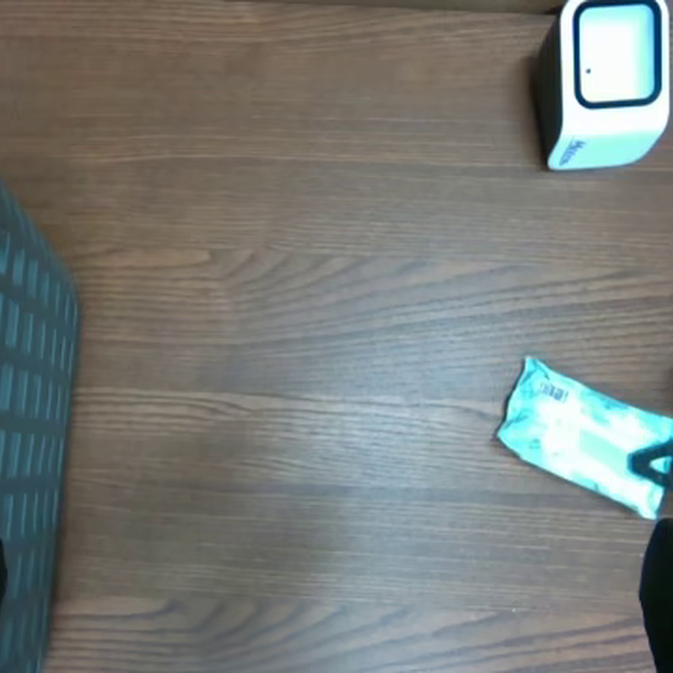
To center on the teal packet, the arm must translate right.
Ignoring sideways offset, the teal packet is ahead of the fingertips along the gripper's axis by 0.339 meters.
